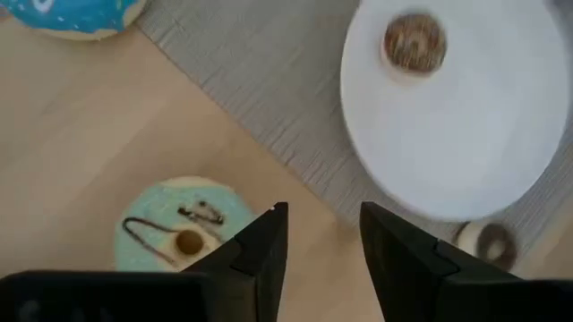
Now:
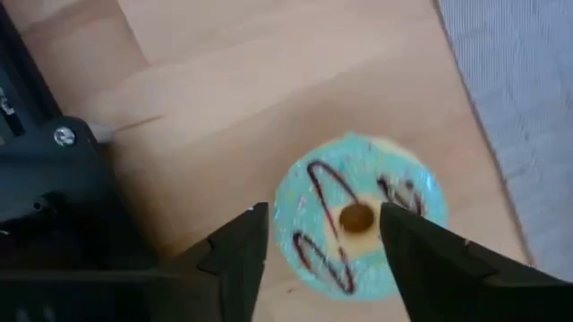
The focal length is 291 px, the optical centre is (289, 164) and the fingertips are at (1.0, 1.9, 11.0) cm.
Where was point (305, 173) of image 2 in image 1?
[123, 230]
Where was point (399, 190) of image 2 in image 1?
[196, 210]
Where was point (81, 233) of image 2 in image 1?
out of view
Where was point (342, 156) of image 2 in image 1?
[144, 206]
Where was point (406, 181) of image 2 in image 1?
[198, 201]
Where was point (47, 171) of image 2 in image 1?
out of view
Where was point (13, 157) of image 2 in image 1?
out of view
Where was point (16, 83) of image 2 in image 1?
out of view
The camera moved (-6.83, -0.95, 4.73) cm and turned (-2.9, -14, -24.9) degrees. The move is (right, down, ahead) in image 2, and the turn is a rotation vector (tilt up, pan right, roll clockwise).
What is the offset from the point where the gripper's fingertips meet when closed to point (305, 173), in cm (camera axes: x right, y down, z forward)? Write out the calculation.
Match in image 1: (123, 230)
Lens distortion: small
With the camera's turn undone = (123, 230) rotated by (2.9, 14, 24.9) degrees = (198, 156)
Shift in x = 198 - 305 = -107 px
Pixels from centre = 198 - 289 = -91 px
Depth = (focal length · move right - pixels from centre · move ahead) / shift = (291 · (-6.83) - (-91) · 4.73) / (-107) = (-1987.53 - (-430.43)) / (-107) = -1557.1 / (-107) = 14.6 cm
Right of the camera = (x - centre x) · depth / focal length = (305 - 289) · 14.6 / 291 = 0.8 cm
Down from the camera = (y - centre y) · depth / focal length = (173 - 164) · 14.6 / 291 = 0.5 cm
Offset = (right, down, depth) - fingertips = (0.8, 0.5, 14.6) - (1.0, 1.9, 11.0) = (-0.2, -1.4, 3.6) cm
Between the fingers? no
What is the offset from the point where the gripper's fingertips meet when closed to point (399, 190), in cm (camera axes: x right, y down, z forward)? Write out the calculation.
Match in image 1: (196, 210)
Lens distortion: small
With the camera's turn undone = (196, 210) rotated by (2.9, 14, 24.9) degrees = (261, 167)
Shift in x = 261 - 399 = -138 px
Pixels from centre = 261 - 289 = -28 px
Depth = (focal length · move right - pixels from centre · move ahead) / shift = (291 · (-6.83) - (-28) · 4.73) / (-138) = (-1987.53 - (-132.44)) / (-138) = -1855.09 / (-138) = 13.4 cm
Right of the camera = (x - centre x) · depth / focal length = (399 - 289) · 13.4 / 291 = 5.1 cm
Down from the camera = (y - centre y) · depth / focal length = (190 - 164) · 13.4 / 291 = 1.2 cm
Offset = (right, down, depth) - fingertips = (5.1, 1.2, 13.4) - (1.0, 1.9, 11.0) = (4.1, -0.7, 2.4) cm
Between the fingers? no
